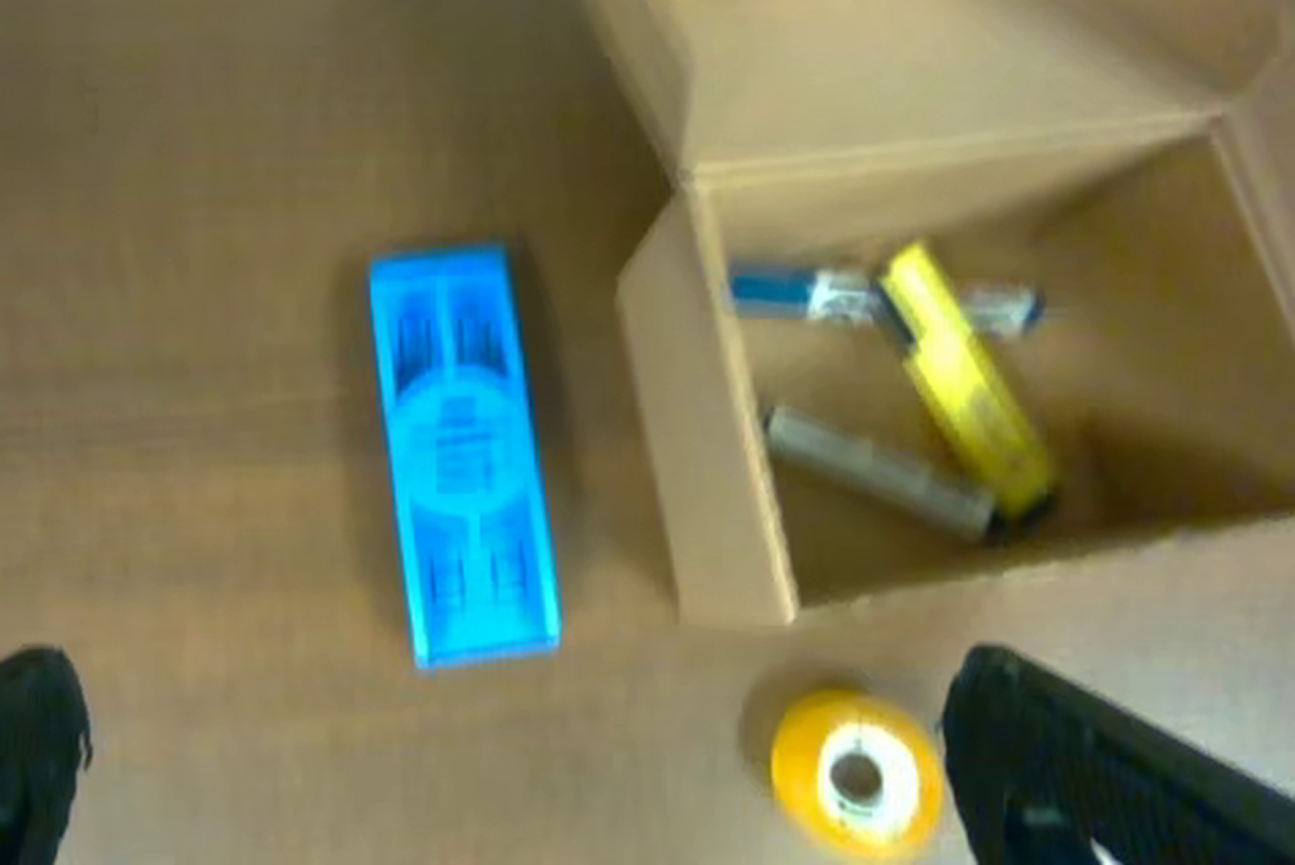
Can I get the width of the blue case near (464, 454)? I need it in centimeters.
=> About 5.1 centimetres.
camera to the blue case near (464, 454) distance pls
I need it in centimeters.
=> About 31.6 centimetres.
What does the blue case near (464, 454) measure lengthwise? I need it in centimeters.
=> About 15.5 centimetres.
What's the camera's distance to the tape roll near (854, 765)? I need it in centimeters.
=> About 33.1 centimetres.
